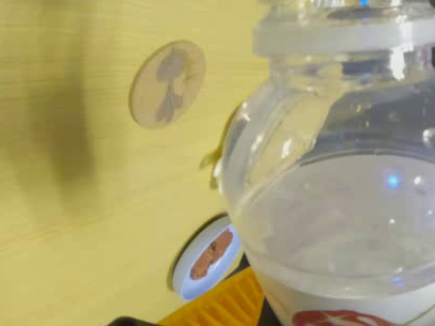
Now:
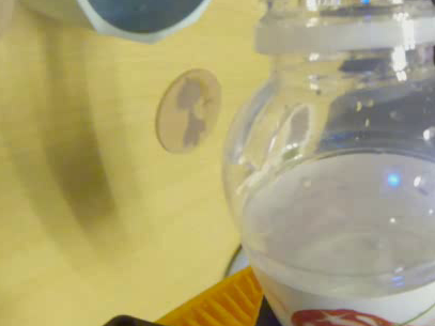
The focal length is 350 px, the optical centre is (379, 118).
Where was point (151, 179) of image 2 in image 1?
[114, 150]
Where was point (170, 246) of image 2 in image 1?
[121, 224]
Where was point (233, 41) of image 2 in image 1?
[230, 18]
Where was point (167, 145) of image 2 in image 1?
[138, 117]
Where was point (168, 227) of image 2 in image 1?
[122, 204]
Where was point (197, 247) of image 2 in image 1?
[148, 229]
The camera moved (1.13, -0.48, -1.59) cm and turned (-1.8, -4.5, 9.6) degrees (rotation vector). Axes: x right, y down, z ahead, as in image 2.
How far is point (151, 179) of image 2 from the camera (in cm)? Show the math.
Match in image 1: (114, 150)
Lens distortion: too large to triangulate
Estimated depth: about 26.2 cm
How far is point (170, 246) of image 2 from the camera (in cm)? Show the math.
Match in image 1: (121, 224)
Lens distortion: too large to triangulate
Estimated depth: about 31.3 cm
